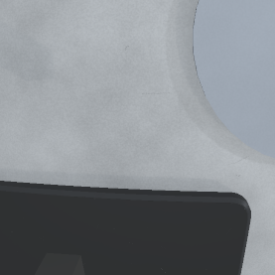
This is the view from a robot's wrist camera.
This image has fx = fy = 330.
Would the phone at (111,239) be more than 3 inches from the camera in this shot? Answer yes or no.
yes
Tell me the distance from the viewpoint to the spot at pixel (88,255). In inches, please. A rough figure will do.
6
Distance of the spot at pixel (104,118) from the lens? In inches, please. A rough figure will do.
5
